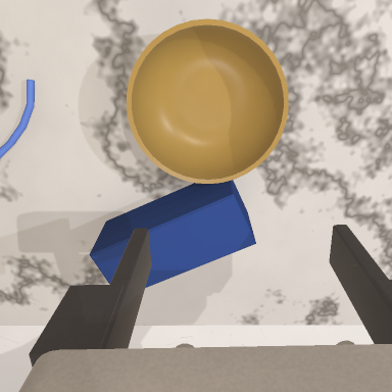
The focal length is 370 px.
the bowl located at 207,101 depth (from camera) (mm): 244
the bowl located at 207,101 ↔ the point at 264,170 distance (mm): 65
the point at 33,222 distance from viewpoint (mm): 285
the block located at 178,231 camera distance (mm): 231
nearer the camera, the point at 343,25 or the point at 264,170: point at 343,25
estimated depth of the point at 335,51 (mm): 234
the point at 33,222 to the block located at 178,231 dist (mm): 124
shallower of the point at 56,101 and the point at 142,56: point at 142,56
